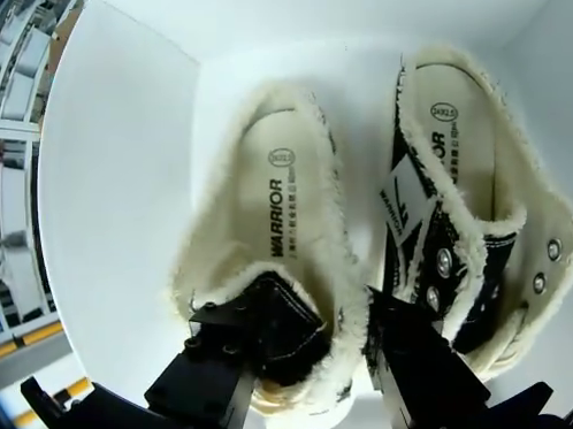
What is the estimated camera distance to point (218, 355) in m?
0.071

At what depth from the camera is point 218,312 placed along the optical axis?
87 millimetres

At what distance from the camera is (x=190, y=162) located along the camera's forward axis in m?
0.201

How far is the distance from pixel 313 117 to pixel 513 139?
11.3 centimetres

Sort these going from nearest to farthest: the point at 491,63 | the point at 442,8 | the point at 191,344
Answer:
the point at 191,344, the point at 442,8, the point at 491,63

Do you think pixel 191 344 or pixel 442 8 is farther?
pixel 442 8

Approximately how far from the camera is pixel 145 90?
0.459 feet

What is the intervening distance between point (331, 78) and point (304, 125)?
0.201 feet

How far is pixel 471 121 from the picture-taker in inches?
4.17

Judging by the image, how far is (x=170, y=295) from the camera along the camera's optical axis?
98mm

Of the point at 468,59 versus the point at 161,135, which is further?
the point at 161,135

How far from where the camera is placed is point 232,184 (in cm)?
14.9

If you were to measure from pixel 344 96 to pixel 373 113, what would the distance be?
0.082 feet

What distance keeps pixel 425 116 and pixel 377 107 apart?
45 millimetres

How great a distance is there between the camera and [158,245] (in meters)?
0.168

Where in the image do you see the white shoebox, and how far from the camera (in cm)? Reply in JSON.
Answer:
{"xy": [123, 159], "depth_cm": 13.3}

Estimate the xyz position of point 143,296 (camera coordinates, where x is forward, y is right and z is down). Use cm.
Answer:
(14.8, -10.5, 6.0)

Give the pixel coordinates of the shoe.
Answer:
(285, 262)

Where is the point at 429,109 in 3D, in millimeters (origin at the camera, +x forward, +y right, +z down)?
(116, 83, -61)
